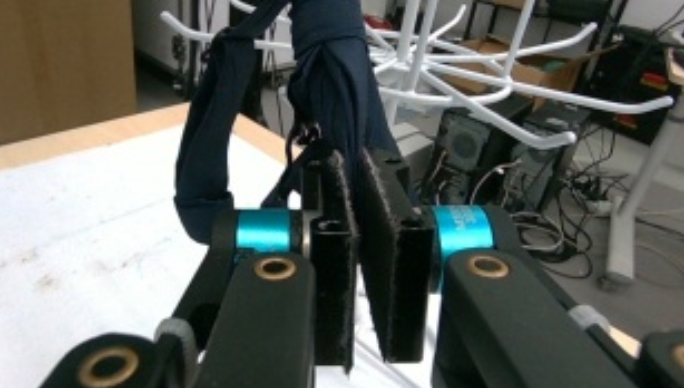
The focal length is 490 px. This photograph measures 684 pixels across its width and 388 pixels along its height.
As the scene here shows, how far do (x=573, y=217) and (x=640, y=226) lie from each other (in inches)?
10.20

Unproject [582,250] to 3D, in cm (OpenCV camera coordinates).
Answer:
(79.9, 18.8, 169.8)

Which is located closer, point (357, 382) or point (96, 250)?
point (357, 382)

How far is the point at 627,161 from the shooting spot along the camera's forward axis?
91.82 inches

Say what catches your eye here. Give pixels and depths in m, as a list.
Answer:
- folded navy umbrella [326,41]: 0.114 m

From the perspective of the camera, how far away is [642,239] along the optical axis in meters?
1.83

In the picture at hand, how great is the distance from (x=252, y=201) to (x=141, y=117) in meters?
0.28

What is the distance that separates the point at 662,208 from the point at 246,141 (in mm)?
2026

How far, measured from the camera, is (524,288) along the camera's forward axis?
0.225ft

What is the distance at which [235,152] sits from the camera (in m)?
0.55

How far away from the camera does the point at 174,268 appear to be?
1.238 ft

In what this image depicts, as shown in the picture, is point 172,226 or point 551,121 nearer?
point 172,226

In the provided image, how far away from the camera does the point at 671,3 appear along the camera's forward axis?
2582 mm

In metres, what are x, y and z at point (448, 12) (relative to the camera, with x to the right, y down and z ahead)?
(0.716, -1.231, 3.289)

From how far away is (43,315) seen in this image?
1.046 feet

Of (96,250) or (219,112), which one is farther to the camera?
(96,250)

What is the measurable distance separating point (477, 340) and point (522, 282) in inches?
0.45

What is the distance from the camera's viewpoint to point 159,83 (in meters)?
2.34
